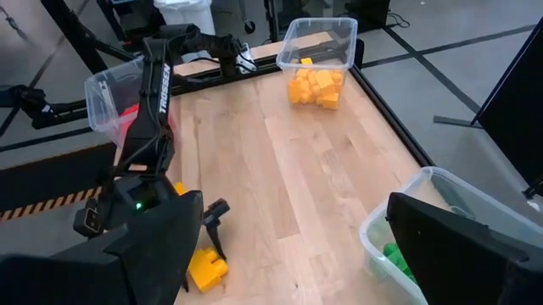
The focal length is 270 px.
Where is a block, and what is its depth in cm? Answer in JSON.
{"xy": [208, 268], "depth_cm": 49.0}
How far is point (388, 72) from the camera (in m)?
2.218
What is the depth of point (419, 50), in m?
2.375
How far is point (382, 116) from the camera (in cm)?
72.0
